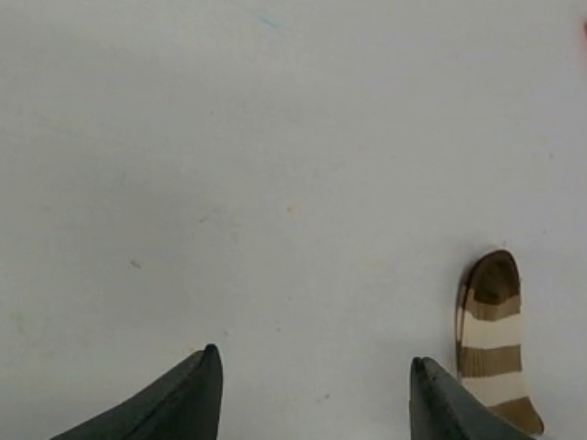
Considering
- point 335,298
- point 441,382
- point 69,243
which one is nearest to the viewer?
point 441,382

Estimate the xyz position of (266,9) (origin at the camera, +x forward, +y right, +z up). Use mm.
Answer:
(432, -16, 133)

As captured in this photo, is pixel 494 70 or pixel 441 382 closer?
pixel 441 382

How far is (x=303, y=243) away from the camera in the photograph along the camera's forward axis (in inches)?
16.37

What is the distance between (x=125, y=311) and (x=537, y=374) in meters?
0.361

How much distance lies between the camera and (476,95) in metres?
0.543

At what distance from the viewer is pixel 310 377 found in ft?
1.310

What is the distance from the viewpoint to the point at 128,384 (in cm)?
33.6

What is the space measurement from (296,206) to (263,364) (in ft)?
0.335

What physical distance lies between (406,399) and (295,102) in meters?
0.215

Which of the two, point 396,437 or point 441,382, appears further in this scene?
point 396,437

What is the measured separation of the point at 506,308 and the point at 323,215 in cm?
18.4

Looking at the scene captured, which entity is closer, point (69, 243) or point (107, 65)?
point (69, 243)

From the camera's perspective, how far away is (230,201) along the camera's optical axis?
0.391 m

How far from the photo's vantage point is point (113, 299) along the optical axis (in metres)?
0.340

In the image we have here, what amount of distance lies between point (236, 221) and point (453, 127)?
0.219m

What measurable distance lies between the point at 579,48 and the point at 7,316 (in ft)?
1.919

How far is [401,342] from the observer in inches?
17.64

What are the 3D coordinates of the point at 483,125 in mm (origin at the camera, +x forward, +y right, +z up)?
(543, 158, 78)

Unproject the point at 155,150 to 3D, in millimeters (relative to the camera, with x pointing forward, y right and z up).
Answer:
(370, -75, 37)

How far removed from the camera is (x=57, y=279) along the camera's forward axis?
32.6cm

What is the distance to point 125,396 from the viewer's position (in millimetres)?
334

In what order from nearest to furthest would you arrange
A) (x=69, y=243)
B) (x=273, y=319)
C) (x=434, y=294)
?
(x=69, y=243) → (x=273, y=319) → (x=434, y=294)
